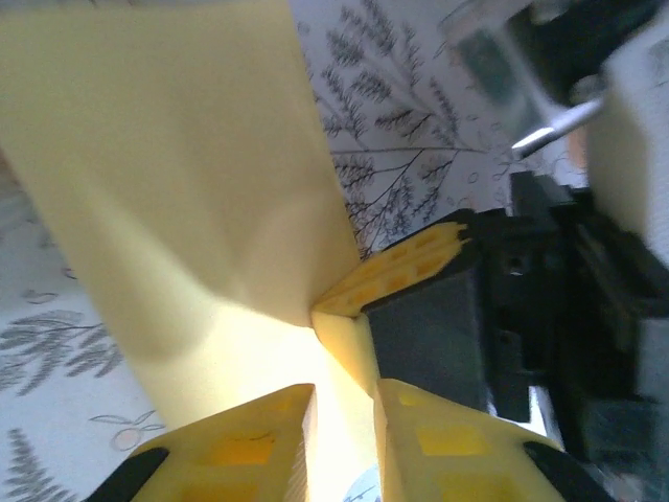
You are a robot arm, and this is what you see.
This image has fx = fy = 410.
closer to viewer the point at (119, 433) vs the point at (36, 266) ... the point at (36, 266)
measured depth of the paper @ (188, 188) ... 12.5 cm
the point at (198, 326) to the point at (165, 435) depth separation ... 6.8 cm
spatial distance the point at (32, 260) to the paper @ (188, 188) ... 4.6 cm
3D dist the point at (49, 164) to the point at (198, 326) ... 6.4 cm
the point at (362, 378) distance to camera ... 13.4 cm
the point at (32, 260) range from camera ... 10.9 cm
